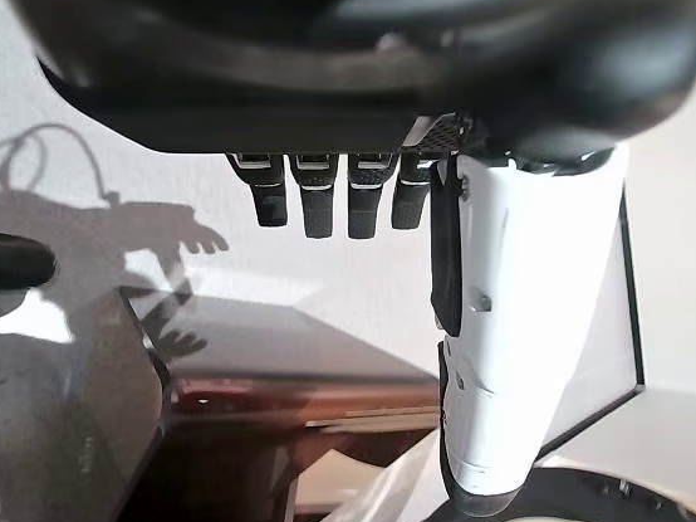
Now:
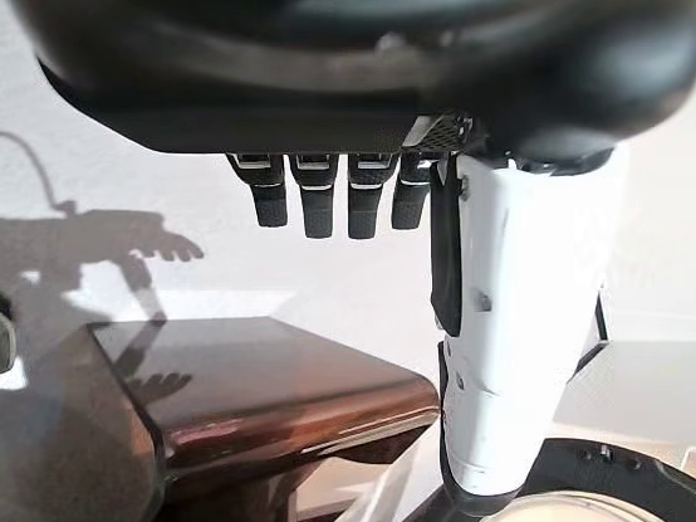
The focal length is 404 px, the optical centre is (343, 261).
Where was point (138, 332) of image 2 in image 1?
[164, 299]
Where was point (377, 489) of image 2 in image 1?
[379, 496]
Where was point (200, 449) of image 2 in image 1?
[205, 401]
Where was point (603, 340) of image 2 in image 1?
[640, 385]
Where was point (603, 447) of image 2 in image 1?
[622, 483]
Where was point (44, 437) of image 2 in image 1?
[67, 386]
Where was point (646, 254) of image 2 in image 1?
[695, 299]
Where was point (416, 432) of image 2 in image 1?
[422, 432]
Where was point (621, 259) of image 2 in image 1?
[667, 301]
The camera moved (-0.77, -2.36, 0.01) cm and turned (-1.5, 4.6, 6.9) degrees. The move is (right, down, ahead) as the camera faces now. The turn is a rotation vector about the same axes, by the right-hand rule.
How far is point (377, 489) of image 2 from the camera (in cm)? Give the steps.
Same point in image 1: (379, 496)
Lens distortion: small
Corrected for the turn = (379, 496) rotated by (1.5, -4.6, -6.9) degrees = (373, 477)
Shift in y = 477 - 489 = -12 px
Pixels from centre = 477 - 261 = 216 px
Depth = (focal length · move down - pixels from centre · move ahead) / shift = (404 · (-2.36) - 216 · 0.01) / (-12) = (-953.44 - 2.16) / (-12) = -955.6 / (-12) = 79.6 cm
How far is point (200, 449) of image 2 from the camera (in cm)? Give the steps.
Same point in image 1: (205, 401)
Lens distortion: small
Corrected for the turn = (205, 401) rotated by (1.5, -4.6, -6.9) degrees = (187, 411)
Shift in y = 411 - 449 = -38 px
Pixels from centre = 411 - 261 = 150 px
Depth = (focal length · move down - pixels from centre · move ahead) / shift = (404 · (-2.36) - 150 · 0.01) / (-38) = (-953.44 - 1.5) / (-38) = -954.94 / (-38) = 25.1 cm
